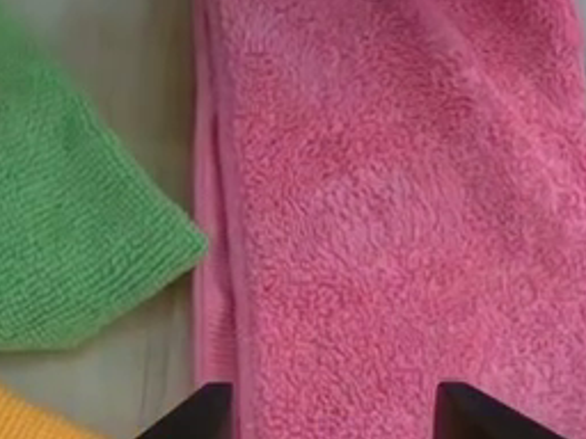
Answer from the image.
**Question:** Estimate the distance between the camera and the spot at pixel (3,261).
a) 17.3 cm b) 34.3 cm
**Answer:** a)

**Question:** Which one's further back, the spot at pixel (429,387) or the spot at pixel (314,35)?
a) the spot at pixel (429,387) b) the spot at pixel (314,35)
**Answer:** b)

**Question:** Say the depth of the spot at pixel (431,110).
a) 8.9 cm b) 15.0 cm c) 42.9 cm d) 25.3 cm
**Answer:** d)

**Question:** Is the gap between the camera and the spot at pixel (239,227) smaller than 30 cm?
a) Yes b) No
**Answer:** a)

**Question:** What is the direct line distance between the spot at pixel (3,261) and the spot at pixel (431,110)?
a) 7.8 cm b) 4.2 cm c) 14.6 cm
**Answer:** c)

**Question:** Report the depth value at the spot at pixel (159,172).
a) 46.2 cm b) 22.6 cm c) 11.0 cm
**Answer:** b)

